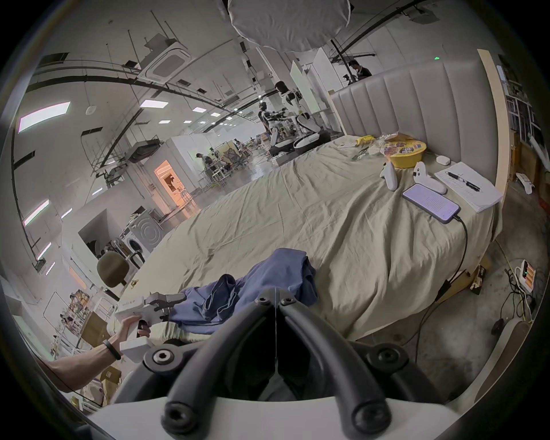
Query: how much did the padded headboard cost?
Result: can't tell from the photo
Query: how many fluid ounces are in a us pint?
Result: there are 16 us fluid ounces in a us pint.
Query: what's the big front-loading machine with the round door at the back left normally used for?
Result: it's normally used for washing or drying clothes.
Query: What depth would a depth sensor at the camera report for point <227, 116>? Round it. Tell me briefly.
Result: Somewhere near 6.2 m.
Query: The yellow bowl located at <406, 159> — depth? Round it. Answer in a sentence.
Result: I'd estimate 0.4 m.
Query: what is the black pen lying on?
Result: a white pad or sheet
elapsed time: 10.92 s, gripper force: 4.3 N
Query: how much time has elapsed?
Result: 10.92 s
